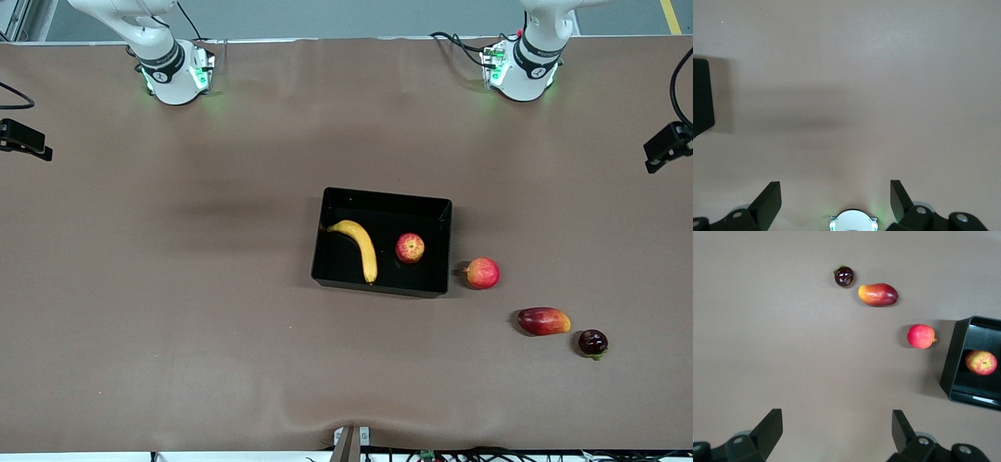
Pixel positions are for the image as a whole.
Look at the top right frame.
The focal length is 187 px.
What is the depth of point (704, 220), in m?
0.098
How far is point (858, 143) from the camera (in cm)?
64.7
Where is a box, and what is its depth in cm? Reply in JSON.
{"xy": [702, 96], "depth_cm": 56.8}
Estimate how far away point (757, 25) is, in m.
0.552
